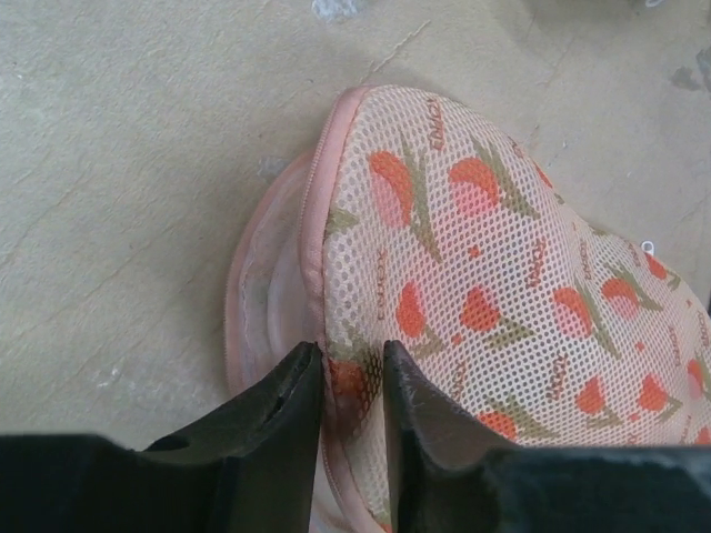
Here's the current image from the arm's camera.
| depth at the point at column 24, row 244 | 155 mm |
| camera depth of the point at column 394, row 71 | 202 mm |
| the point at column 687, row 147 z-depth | 311 mm |
